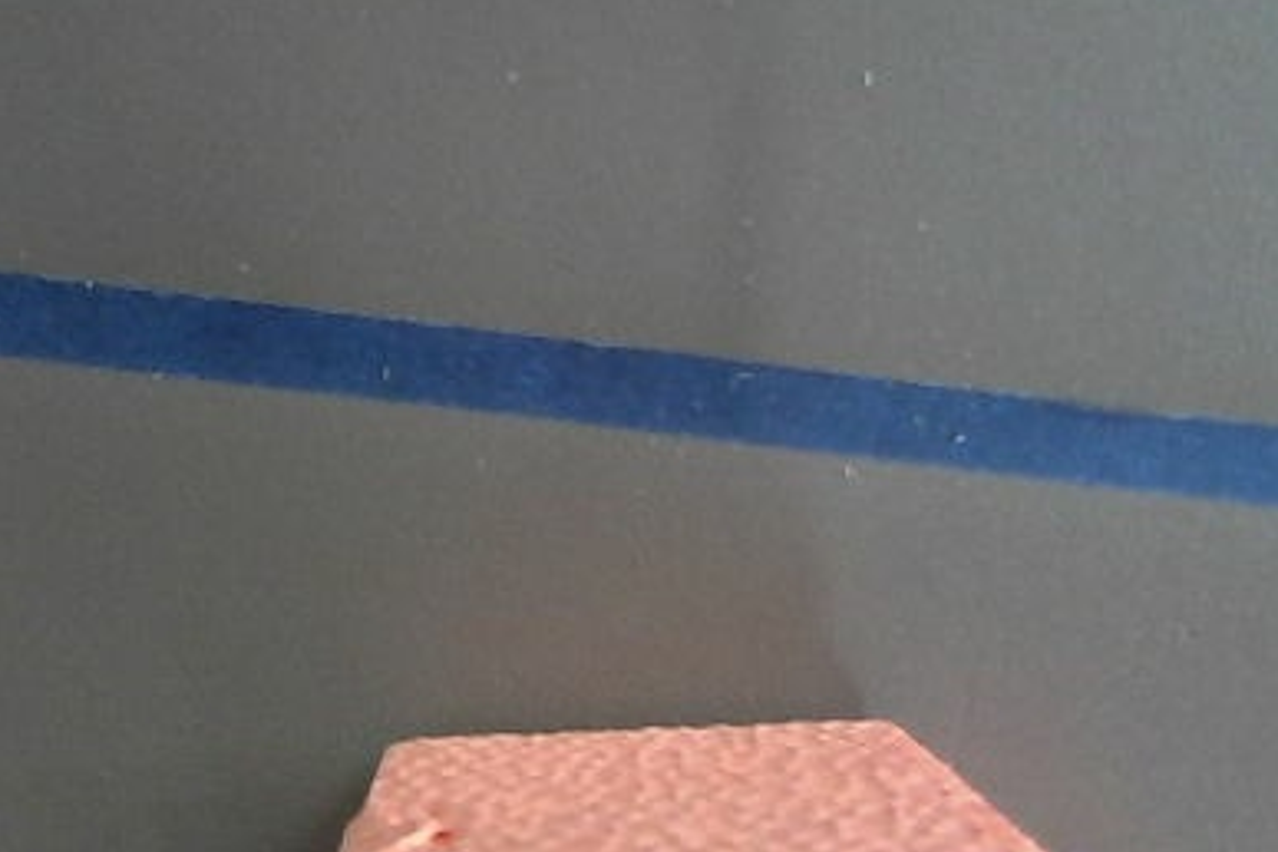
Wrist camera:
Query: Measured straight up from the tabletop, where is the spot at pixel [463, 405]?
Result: 0.000 m
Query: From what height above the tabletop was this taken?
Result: 0.187 m
